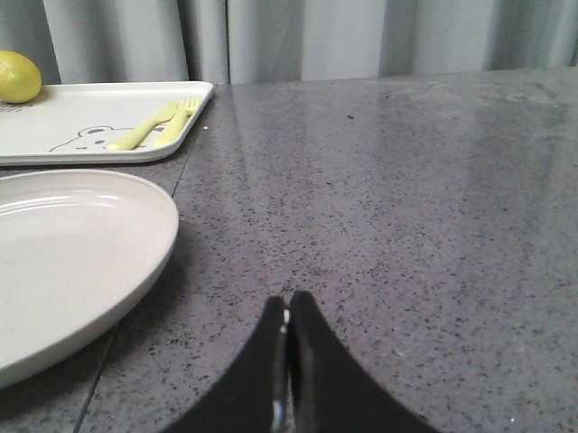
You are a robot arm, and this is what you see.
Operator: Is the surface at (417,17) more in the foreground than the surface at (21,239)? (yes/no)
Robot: No
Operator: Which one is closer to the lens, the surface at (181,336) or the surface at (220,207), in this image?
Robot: surface at (181,336)
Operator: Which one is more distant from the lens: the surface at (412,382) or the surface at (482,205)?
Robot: surface at (482,205)
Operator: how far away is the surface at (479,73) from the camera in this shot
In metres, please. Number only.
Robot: 0.671
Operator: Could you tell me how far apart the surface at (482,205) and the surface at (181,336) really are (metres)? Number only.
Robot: 0.221
